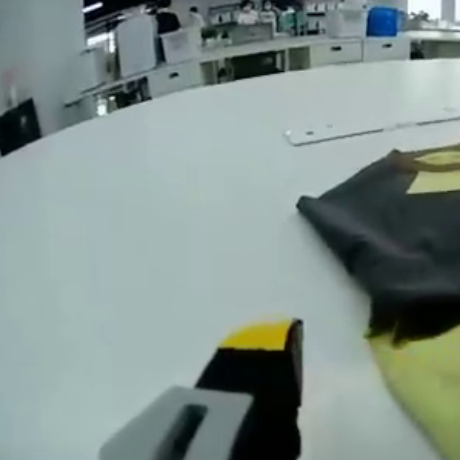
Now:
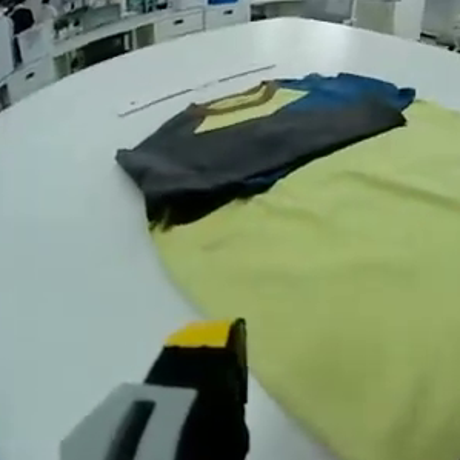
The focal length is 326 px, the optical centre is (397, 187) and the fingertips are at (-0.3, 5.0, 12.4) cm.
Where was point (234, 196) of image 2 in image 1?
out of view
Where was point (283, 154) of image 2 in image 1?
out of view
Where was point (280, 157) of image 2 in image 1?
out of view
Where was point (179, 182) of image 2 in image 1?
[420, 280]
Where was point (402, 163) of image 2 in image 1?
out of view
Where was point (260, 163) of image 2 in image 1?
out of view
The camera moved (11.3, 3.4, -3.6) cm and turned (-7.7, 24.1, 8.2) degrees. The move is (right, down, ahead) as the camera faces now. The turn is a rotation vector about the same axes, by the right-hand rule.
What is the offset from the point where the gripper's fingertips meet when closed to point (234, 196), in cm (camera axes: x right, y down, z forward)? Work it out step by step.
Same point in image 1: out of view, so can't triangulate
Depth by eye ≈ 23.8 cm
Right of the camera ≈ -13.1 cm
Down from the camera ≈ 0.7 cm
Offset = (right, down, depth) - fingertips = (-13.1, 0.7, 23.8) - (-0.3, 5.0, 12.4) = (-12.8, -4.3, 11.4) cm
Between the fingers? no
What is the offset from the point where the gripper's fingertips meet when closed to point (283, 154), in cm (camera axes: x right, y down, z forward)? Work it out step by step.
Same point in image 1: out of view, so can't triangulate
Depth by eye ≈ 28.4 cm
Right of the camera ≈ -10.4 cm
Down from the camera ≈ -3.0 cm
Offset = (right, down, depth) - fingertips = (-10.4, -3.0, 28.4) - (-0.3, 5.0, 12.4) = (-10.1, -8.0, 16.0) cm
Between the fingers? no
